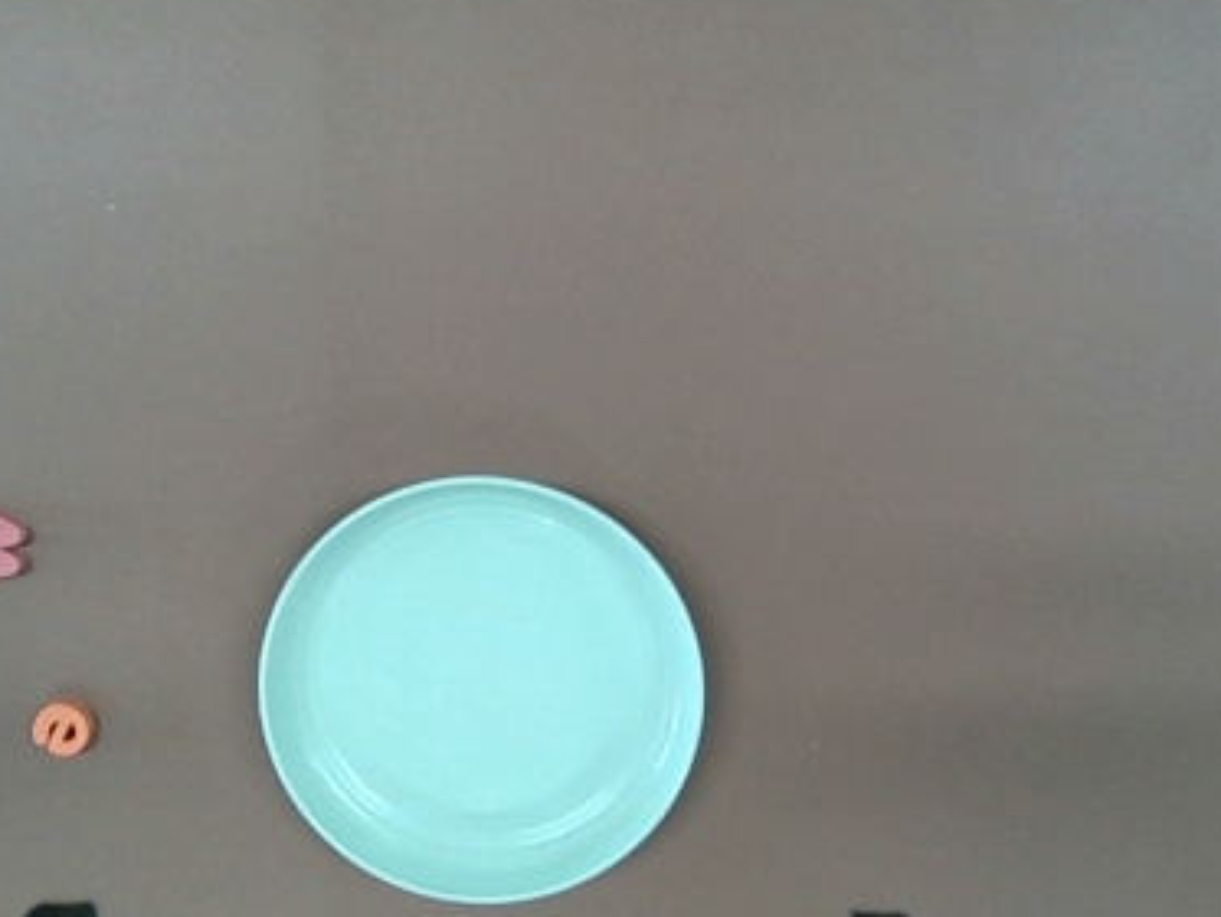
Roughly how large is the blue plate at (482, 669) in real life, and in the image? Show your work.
Actual size ≈ 19.8 cm
Edge pixels: (260, 691), (702, 691)
Size in pixels = 702 - 260 = 442 px
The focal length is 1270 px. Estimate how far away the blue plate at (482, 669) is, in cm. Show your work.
Depth = focal length * actual size / size in pixels = 1270 * 19.8 / 442 = 56.9 cm
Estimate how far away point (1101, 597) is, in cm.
57.3
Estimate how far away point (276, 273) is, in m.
0.558
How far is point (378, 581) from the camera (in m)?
0.575
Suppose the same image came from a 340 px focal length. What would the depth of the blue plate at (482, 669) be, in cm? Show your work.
Depth = focal length * actual size / size in pixels = 340 * 19.8 / 442 = 15.2 cm
